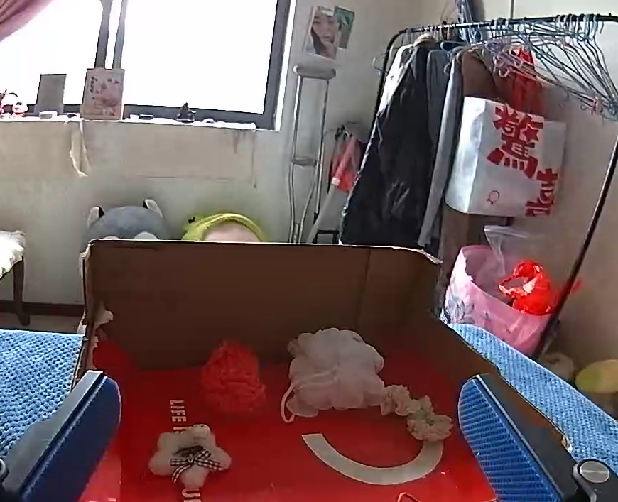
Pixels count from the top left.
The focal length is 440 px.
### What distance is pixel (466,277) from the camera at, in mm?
about 1005 millimetres

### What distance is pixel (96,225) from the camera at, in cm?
about 164 centimetres

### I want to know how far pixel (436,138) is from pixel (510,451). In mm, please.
about 1254 millimetres

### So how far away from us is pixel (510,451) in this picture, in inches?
about 3 inches

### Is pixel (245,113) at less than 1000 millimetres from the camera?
nope

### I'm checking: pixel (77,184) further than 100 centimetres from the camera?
yep

